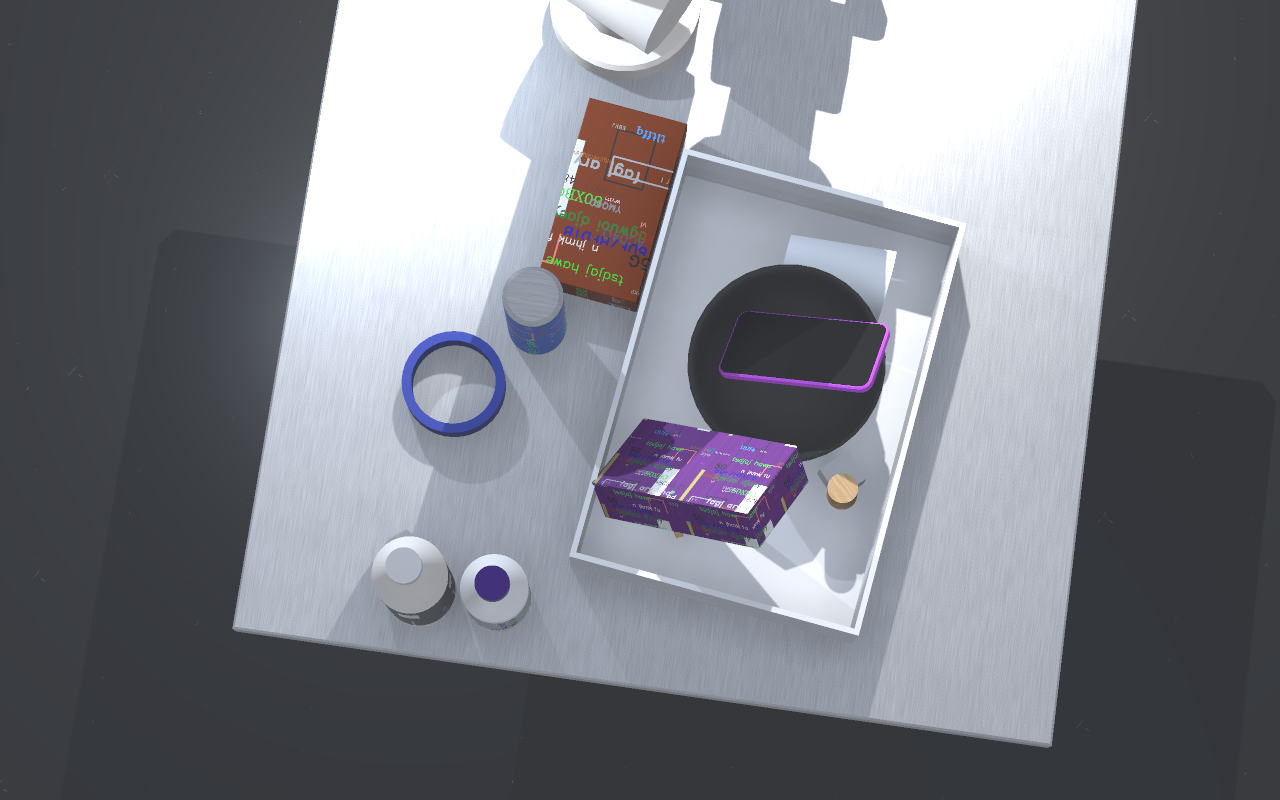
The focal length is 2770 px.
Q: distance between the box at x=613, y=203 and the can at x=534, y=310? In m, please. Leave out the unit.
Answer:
0.17
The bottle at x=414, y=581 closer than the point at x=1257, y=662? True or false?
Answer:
True.
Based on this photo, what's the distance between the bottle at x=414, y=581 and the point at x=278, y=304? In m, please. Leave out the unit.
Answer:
1.12
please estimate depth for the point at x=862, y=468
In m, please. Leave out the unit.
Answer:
2.50
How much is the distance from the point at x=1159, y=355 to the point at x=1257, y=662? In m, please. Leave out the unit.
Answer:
0.38
